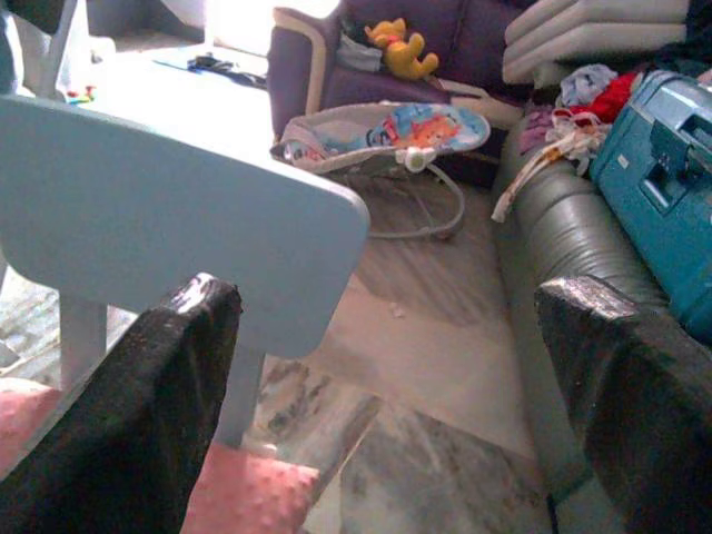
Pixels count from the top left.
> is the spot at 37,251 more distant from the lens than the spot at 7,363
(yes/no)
no
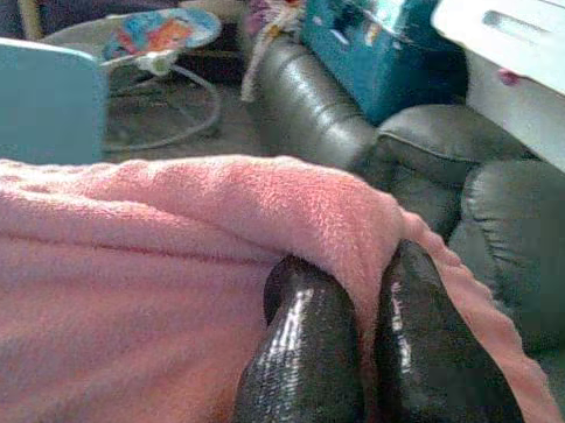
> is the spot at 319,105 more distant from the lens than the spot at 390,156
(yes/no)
yes
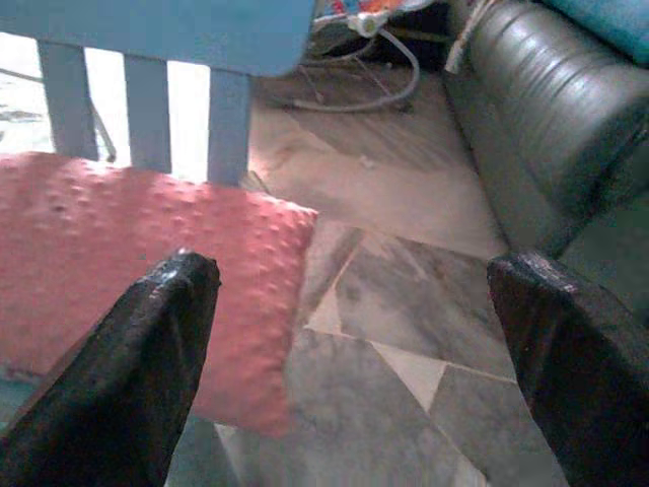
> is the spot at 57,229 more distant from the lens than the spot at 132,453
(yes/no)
yes
